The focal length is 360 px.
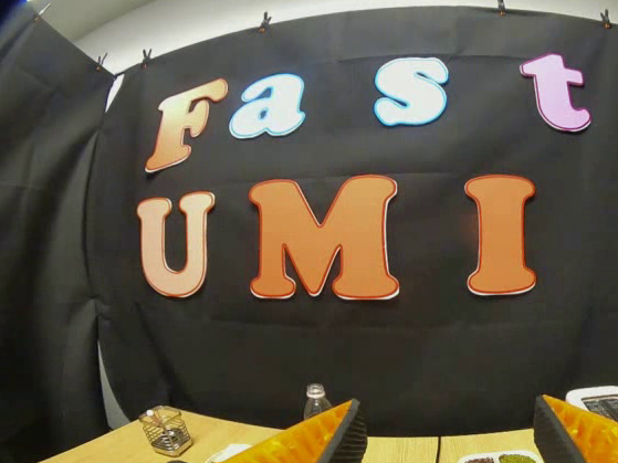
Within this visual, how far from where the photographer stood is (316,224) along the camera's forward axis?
812mm

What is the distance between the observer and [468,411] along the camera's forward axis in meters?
0.649

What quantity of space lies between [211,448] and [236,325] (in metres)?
0.348

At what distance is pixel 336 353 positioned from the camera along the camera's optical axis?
30.42 inches

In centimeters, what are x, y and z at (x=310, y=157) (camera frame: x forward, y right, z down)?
(84.7, -0.4, -19.7)

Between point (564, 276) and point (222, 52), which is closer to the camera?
point (564, 276)

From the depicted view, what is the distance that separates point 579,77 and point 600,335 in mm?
736

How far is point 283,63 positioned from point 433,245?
0.703 meters

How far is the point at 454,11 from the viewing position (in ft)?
2.625

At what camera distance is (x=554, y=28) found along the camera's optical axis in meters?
0.700

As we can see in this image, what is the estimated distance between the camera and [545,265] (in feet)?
2.086

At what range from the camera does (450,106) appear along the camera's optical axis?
2.474 feet

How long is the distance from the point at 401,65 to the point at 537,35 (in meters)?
0.393

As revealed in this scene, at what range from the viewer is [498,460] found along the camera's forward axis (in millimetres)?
467

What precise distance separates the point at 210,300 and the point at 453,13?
1079 millimetres

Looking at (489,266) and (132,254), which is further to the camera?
(132,254)

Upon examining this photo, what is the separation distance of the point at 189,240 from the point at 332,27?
763 mm

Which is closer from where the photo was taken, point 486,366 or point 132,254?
point 486,366

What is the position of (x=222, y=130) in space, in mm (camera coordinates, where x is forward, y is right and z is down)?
(954, -252, -310)

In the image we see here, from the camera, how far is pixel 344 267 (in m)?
0.778

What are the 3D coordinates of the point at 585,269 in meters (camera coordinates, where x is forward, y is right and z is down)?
(0.603, 0.576, 0.077)
